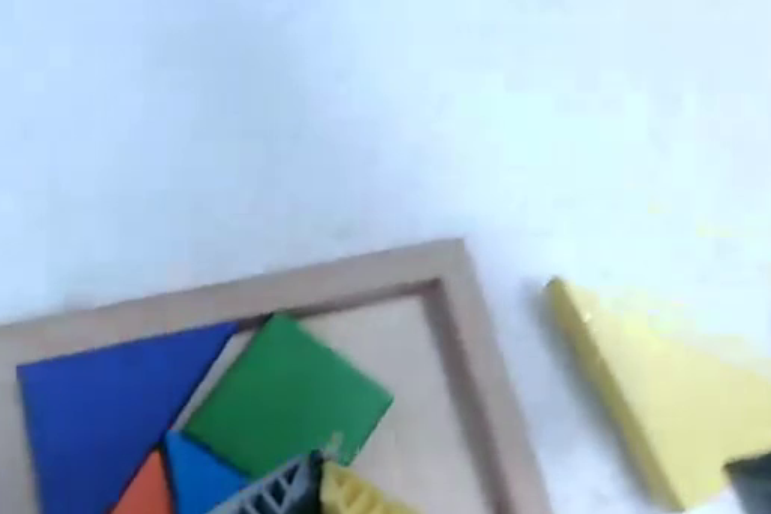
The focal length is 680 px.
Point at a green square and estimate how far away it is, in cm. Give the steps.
Location: (287, 394)
Endpoints: (242, 474), (336, 351)
Span in pixels = sqrt((336 - 242)^2 + (474 - 351)^2) = 155 px
Physical span ≈ 3.6 cm
Distance from the camera = focal length * physical span / span in pixels = 680 * 3.6 / 155 = 15.8 cm
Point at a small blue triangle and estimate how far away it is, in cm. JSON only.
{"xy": [202, 471], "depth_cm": 15.1}
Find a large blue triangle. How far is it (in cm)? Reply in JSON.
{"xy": [105, 411], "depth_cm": 15.0}
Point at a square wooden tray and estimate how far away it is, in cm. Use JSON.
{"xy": [487, 405], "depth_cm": 17.0}
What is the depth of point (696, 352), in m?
0.185
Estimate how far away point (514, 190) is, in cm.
19.7
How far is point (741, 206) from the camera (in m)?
0.212
